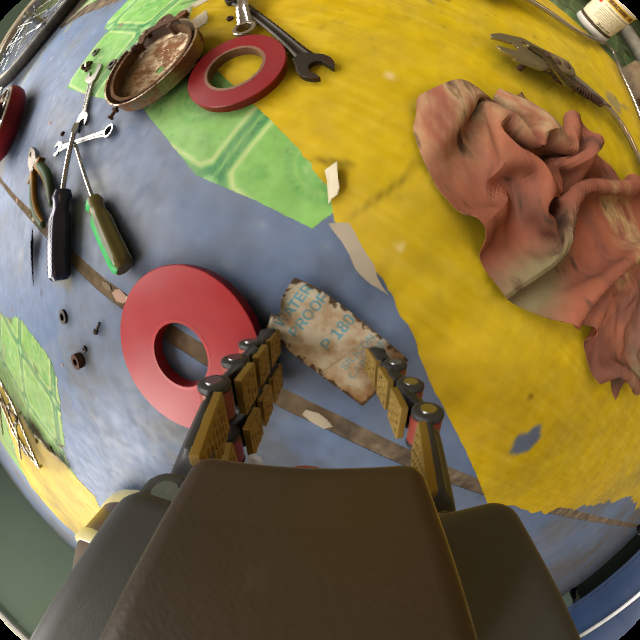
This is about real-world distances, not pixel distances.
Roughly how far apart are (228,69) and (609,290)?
1.297ft

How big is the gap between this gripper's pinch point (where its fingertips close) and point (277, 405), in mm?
63

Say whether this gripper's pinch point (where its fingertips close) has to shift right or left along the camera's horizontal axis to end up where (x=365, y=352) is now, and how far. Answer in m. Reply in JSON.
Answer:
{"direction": "right", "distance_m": 0.029}

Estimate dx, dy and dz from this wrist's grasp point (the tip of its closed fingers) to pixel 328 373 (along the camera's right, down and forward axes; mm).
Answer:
(3, 7, 23)

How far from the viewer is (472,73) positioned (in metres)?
0.123

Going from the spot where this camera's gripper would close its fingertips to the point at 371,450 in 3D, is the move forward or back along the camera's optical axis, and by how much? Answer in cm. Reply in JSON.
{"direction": "forward", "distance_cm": 3.9}

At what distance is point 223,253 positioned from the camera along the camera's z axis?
179 mm

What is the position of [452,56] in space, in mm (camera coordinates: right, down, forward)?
(112, -222, 121)

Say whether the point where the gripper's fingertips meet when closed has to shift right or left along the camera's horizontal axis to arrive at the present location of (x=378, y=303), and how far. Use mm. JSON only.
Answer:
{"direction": "right", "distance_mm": 37}

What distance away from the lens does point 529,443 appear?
0.189 m

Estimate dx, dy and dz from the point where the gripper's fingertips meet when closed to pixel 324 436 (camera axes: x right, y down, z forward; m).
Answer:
(0.001, 0.064, 0.038)

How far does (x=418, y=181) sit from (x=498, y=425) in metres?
0.214

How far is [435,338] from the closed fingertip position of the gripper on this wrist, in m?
0.083

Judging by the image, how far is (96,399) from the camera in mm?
232

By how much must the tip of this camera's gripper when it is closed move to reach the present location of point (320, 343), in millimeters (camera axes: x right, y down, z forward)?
(-3, -16, 19)

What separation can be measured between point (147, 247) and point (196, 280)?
67 mm

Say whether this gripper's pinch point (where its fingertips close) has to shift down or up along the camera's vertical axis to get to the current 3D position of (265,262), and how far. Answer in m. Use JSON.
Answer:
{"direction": "up", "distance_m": 0.072}

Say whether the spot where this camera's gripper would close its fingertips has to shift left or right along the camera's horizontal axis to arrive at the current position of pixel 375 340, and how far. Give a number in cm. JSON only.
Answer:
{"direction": "right", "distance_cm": 3.6}

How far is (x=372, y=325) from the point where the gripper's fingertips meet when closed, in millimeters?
46

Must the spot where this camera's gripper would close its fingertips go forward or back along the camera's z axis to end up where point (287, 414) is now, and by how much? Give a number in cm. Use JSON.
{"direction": "forward", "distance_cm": 3.7}
